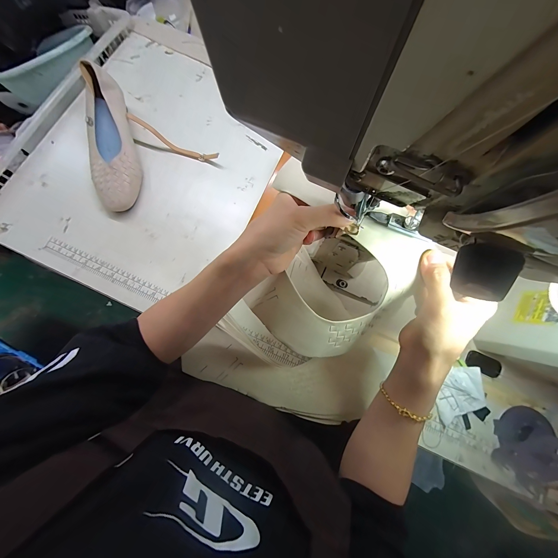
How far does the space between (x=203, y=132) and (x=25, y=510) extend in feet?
1.730

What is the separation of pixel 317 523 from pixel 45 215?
0.575m

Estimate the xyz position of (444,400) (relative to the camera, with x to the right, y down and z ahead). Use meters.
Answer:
(0.244, 0.179, 0.373)

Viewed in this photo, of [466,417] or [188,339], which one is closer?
[188,339]

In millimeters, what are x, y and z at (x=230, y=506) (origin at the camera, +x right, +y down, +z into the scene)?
(-40, 188, 209)

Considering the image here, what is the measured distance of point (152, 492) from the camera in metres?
0.185

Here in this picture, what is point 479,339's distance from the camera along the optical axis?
37.2cm

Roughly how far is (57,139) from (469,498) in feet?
5.859

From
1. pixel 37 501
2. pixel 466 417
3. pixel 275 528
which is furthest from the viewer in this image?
pixel 466 417

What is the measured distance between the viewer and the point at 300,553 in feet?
0.643

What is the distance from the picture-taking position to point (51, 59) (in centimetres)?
45.2

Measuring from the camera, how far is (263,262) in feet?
0.780

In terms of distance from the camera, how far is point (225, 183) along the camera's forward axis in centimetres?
44.9

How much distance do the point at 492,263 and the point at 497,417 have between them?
42.3 centimetres

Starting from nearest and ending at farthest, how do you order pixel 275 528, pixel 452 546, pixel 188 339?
pixel 275 528
pixel 188 339
pixel 452 546

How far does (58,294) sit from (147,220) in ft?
3.703

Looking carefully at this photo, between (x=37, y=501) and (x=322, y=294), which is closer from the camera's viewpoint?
(x=37, y=501)

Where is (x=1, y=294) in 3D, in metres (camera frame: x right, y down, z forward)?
(-1.263, 0.072, 1.149)

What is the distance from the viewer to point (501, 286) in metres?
0.098

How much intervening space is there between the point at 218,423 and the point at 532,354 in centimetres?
36.9

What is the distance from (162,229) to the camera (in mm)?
430

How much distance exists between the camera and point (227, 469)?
0.755 feet
